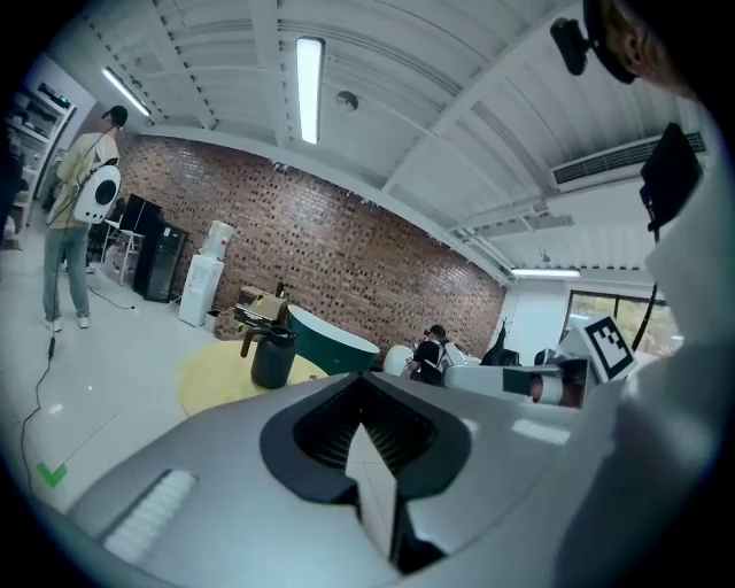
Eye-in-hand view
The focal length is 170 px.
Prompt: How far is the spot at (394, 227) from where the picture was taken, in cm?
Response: Approximately 254 centimeters.

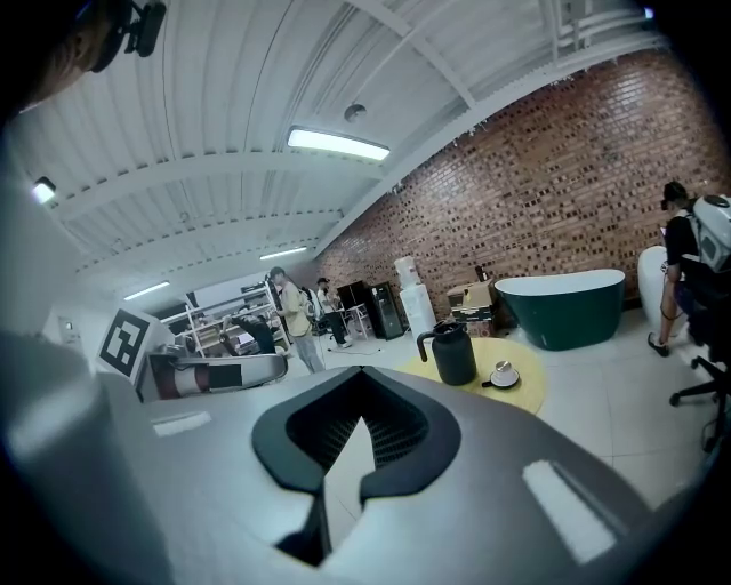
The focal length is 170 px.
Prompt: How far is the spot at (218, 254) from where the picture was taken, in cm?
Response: Approximately 330 centimeters.

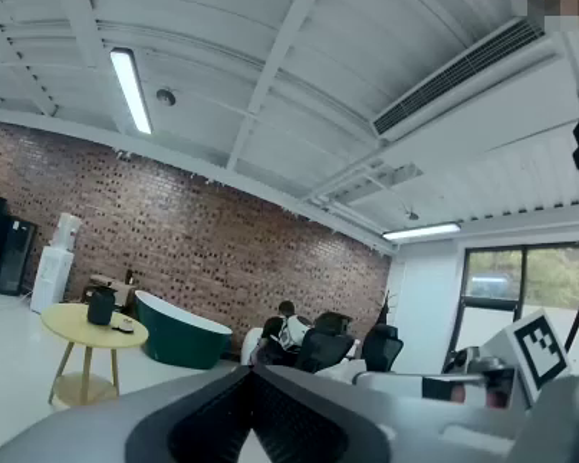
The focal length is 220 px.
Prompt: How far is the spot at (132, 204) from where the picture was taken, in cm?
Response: Approximately 253 centimeters.

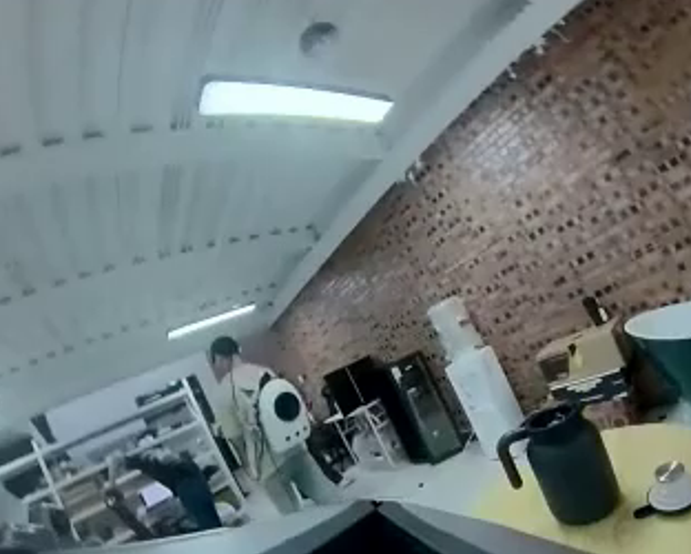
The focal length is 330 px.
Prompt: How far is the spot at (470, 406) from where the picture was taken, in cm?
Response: Approximately 227 centimeters.

